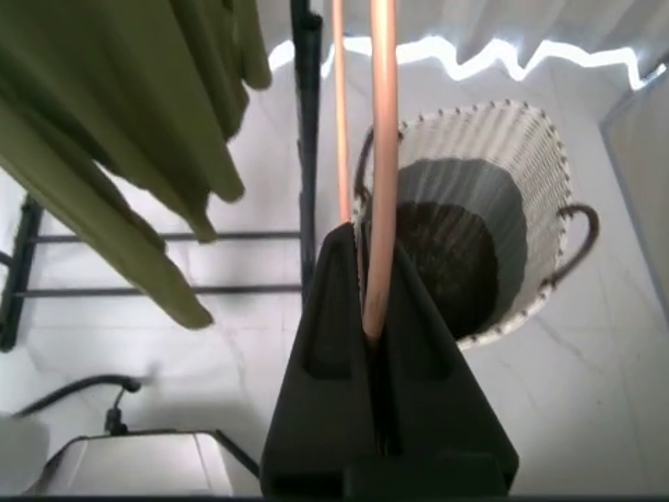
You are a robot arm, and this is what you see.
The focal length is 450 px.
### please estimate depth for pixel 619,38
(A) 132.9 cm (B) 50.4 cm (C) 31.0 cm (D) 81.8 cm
A

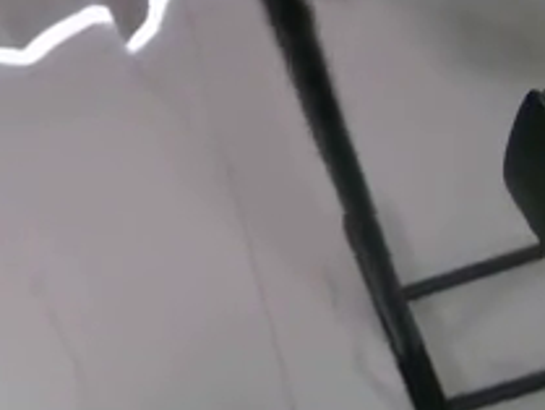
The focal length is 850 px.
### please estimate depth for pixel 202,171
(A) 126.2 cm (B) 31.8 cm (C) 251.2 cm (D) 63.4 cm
A

